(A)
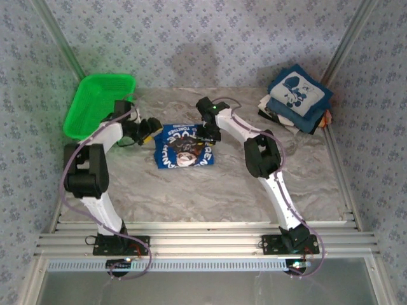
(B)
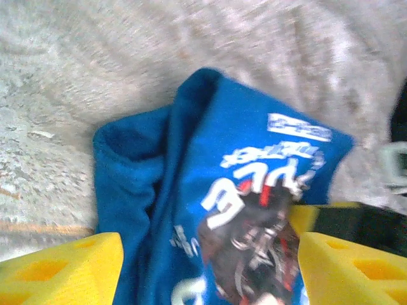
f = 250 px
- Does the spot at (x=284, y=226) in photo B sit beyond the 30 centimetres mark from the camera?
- No.
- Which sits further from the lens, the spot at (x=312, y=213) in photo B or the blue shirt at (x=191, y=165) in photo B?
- The spot at (x=312, y=213) in photo B.
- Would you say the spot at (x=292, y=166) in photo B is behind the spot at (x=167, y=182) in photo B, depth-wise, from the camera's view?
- Yes.
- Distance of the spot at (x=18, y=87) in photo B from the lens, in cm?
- 11.1 centimetres.
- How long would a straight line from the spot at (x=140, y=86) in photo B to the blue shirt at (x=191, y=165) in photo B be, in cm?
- 5.5 centimetres.
